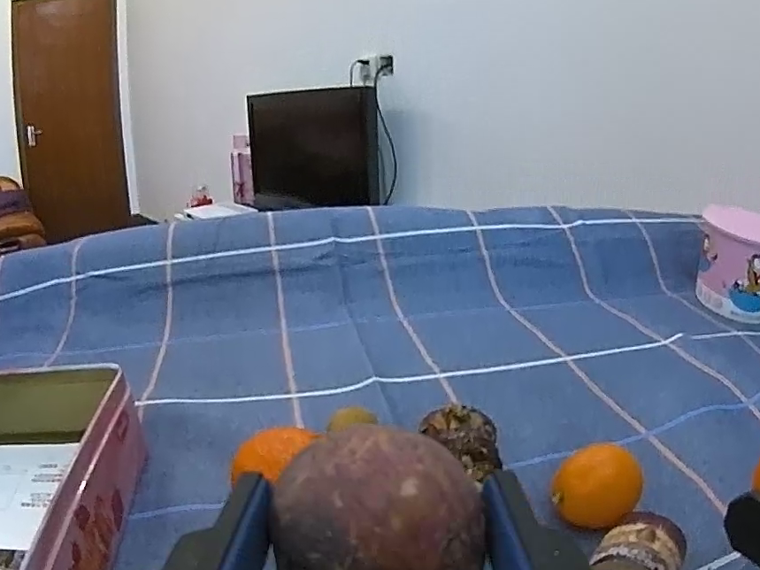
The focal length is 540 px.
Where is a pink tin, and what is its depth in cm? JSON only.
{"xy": [49, 406], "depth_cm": 25.1}
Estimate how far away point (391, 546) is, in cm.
9.4
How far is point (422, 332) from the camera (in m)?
0.388
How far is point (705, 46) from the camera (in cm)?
86.4
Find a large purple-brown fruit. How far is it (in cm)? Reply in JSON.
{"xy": [379, 518], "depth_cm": 9.5}
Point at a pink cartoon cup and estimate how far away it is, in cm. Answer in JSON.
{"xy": [747, 250], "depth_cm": 38.0}
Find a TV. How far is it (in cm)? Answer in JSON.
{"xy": [314, 147], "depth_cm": 181.3}
